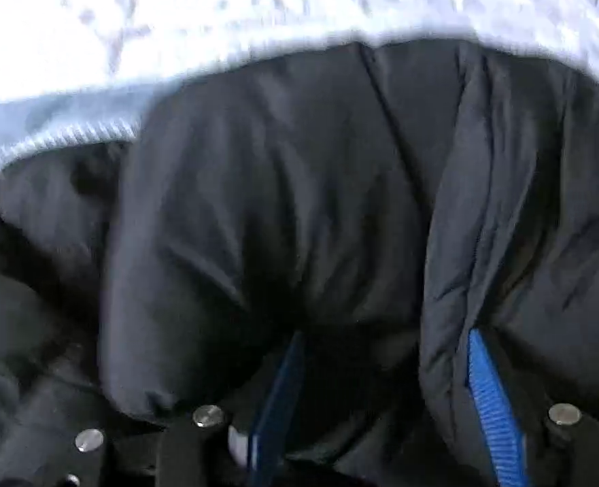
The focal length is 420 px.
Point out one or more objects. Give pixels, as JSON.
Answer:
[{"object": "bulky black padded jacket", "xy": [283, 204]}]

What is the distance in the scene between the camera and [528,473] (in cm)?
5.7

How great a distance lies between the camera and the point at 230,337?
0.360 feet

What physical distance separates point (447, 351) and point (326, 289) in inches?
1.65

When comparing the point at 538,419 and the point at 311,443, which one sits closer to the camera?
the point at 538,419

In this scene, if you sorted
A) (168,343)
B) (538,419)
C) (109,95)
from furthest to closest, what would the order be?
(109,95) → (168,343) → (538,419)

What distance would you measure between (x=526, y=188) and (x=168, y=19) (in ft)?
1.014

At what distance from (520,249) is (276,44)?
0.256m

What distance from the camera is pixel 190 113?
12.8 cm

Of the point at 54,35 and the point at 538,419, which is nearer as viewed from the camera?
the point at 538,419

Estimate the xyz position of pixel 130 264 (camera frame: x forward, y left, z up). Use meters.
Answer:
(0.113, 0.049, -0.006)

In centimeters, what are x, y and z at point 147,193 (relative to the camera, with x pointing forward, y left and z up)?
(12.1, 4.7, 1.4)

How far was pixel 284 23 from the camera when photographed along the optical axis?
31.3cm

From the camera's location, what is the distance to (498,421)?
0.249ft

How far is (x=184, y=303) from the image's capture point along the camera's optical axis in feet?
0.350

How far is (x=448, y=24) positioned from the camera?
1.133 ft

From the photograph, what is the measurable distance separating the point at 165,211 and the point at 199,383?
0.048 metres

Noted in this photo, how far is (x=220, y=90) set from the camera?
0.131 m
